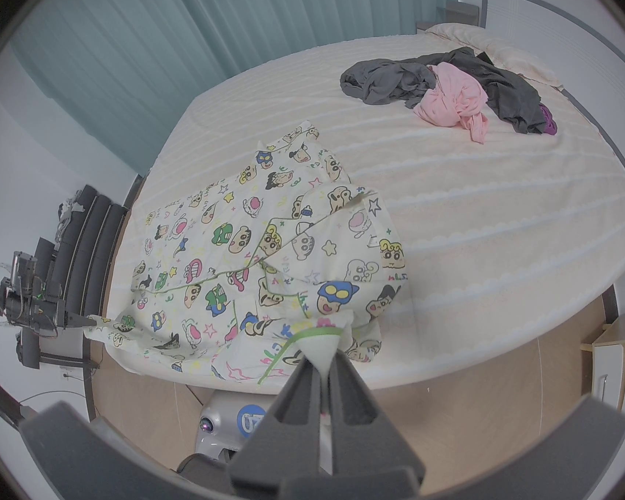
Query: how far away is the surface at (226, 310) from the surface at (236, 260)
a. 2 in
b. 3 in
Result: b.
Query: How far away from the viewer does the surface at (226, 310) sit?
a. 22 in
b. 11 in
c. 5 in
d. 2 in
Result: b.
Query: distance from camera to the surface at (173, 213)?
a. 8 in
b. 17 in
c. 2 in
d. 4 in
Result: b.
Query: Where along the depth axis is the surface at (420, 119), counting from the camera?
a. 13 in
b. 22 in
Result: a.
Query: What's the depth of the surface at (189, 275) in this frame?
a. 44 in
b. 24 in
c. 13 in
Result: c.
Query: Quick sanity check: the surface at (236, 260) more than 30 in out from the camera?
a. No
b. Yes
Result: a.
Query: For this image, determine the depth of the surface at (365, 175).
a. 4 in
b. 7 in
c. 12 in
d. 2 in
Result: c.
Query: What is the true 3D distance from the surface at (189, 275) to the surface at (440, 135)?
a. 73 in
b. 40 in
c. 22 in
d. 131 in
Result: c.
